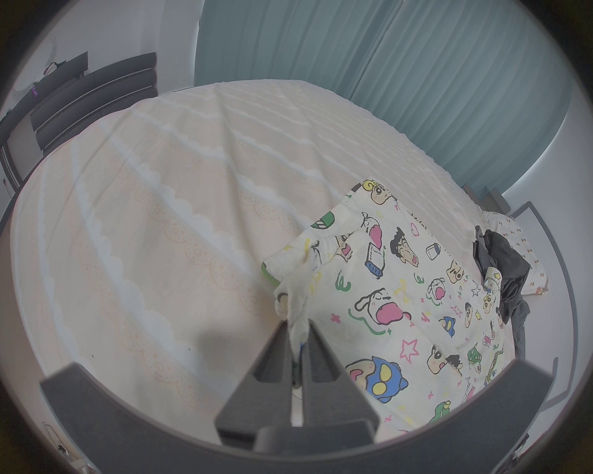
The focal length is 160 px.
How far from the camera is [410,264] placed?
0.156 meters

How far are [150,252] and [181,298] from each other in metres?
0.046

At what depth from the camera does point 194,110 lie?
224 millimetres

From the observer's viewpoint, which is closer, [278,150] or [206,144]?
[206,144]

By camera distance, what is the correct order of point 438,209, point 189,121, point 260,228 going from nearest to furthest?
point 260,228, point 189,121, point 438,209

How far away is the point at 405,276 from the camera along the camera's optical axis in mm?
144

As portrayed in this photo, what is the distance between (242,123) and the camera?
236 millimetres

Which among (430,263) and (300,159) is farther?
(300,159)

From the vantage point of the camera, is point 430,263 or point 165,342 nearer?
point 165,342

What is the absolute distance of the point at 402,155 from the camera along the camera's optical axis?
46.2cm

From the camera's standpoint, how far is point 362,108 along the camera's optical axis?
0.797m

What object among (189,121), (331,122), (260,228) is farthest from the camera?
(331,122)

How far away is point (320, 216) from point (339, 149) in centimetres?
20.0

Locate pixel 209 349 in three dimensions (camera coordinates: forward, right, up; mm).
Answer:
(80, -54, -71)

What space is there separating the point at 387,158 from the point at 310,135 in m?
0.239

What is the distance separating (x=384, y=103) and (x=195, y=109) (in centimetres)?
131.6

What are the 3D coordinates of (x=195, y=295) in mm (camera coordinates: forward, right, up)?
(95, -68, -40)

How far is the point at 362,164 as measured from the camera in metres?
0.285

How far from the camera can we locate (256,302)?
104 mm

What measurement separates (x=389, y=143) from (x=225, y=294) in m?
0.665

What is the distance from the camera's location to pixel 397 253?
0.155 metres

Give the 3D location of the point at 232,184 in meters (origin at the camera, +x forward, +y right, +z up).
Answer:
(0.151, -0.063, 0.053)

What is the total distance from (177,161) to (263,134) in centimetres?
14.5
